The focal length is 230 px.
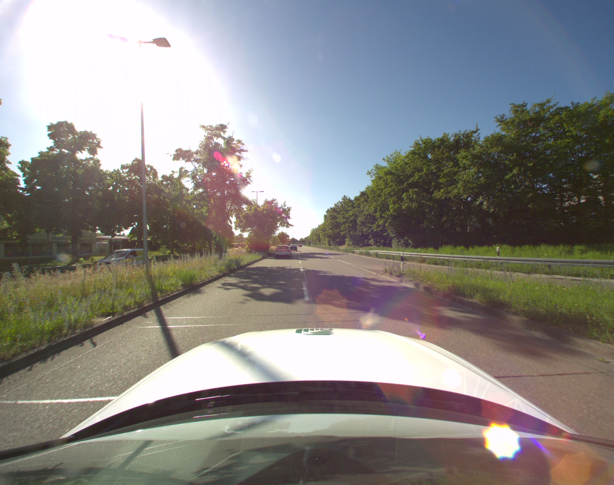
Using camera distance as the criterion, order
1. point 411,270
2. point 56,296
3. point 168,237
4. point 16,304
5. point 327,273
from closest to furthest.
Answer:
point 16,304 → point 56,296 → point 411,270 → point 327,273 → point 168,237

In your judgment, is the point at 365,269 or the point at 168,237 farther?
the point at 168,237

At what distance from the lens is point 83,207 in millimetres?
22973

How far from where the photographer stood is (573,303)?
4069 mm

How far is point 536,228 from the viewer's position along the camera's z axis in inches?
751

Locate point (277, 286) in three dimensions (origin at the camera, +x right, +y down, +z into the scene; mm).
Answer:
(-1234, 1598, 8266)

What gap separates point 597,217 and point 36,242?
190 ft

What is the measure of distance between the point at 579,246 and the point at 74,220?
41.5 m

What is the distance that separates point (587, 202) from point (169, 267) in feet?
89.9

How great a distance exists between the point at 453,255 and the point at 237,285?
562 inches

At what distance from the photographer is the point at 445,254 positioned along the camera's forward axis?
1616 centimetres

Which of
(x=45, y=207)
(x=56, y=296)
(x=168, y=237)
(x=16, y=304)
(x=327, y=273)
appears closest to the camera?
(x=16, y=304)

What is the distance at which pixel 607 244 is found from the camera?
14.0 metres

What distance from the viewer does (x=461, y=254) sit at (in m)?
17.7

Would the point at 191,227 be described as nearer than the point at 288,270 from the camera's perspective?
No

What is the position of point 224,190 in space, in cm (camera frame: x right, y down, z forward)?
(-685, -394, 1822)

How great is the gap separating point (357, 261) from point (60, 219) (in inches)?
1190

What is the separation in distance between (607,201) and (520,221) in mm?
6760

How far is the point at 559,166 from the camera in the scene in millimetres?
15671

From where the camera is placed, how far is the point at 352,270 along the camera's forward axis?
12805 mm

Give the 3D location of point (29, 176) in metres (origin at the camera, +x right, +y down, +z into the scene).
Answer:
(-30.61, -6.92, 24.96)

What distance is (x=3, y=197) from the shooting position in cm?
1629

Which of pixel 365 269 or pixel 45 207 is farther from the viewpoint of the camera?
pixel 45 207
